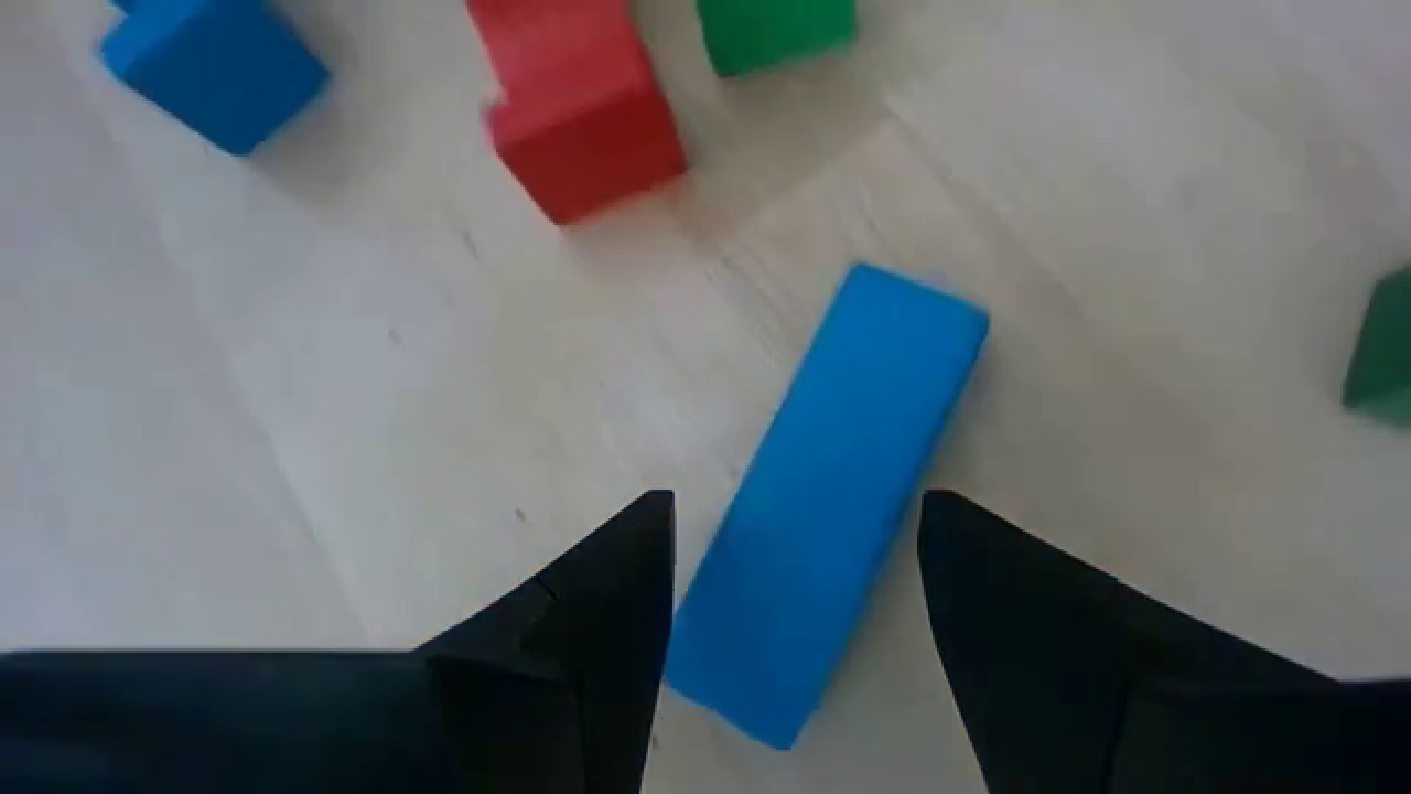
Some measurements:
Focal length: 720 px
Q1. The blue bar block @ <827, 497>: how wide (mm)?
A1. 25 millimetres

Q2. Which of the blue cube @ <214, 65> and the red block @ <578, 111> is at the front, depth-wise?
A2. the red block

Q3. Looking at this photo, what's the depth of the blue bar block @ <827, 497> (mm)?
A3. 112 millimetres

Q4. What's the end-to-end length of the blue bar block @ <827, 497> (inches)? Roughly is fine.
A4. 3 inches

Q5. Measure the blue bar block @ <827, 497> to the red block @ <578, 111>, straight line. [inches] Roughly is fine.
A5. 3 inches

